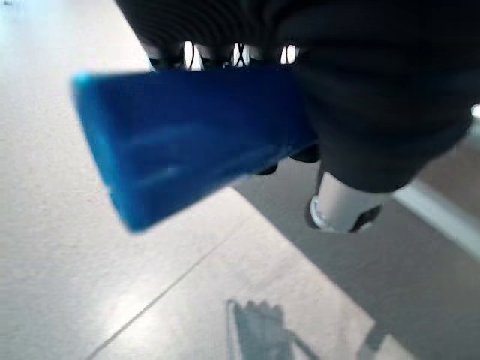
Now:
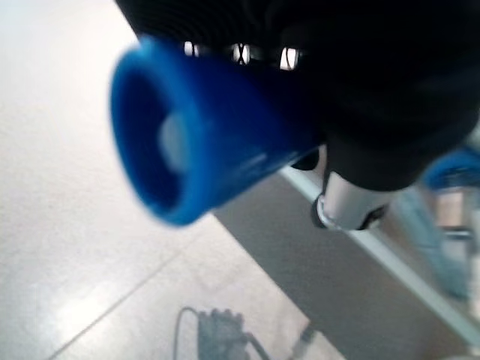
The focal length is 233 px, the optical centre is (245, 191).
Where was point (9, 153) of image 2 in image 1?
[52, 152]
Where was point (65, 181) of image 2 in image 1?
hidden
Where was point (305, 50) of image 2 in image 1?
on the gripper
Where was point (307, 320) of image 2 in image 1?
[373, 322]
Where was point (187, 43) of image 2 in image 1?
on the gripper
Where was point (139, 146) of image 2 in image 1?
moved
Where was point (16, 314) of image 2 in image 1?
[57, 309]
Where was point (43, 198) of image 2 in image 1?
[84, 193]
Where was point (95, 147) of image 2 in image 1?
hidden
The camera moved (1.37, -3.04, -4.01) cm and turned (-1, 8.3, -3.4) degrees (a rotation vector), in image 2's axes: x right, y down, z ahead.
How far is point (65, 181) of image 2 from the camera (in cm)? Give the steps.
Same point in image 1: hidden, so can't triangulate
Depth by eye ~ 39.8 cm
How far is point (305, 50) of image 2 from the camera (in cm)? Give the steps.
Same point in image 1: it moves with the camera, so can't triangulate
Depth by eye ~ 5.4 cm
